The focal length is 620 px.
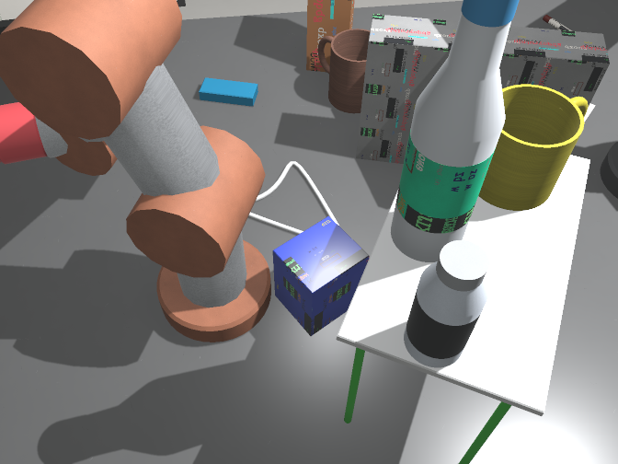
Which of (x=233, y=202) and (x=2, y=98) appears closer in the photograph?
(x=233, y=202)

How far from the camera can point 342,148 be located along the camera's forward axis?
91.3 centimetres

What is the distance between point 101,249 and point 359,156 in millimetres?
382

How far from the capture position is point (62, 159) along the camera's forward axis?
80.8 cm

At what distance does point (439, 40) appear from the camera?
0.740 meters

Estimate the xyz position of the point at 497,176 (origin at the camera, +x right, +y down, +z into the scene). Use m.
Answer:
(0.159, -0.047, 0.528)

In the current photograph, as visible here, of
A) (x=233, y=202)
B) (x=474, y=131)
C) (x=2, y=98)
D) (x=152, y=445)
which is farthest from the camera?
(x=2, y=98)

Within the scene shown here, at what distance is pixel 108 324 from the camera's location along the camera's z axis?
0.730 m

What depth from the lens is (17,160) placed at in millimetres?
781

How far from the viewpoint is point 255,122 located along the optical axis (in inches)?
37.15

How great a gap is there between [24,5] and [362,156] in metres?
0.539

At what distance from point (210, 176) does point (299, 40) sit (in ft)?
1.895

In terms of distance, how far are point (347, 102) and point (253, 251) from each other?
31.8cm

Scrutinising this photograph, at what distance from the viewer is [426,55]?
744mm

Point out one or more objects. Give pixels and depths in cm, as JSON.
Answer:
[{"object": "bottle", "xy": [447, 305], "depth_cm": 39.6}, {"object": "block", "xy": [228, 91], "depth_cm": 95.8}]

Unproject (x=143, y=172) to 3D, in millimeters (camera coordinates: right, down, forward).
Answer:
(-147, -52, 538)

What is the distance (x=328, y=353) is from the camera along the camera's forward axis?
0.713m
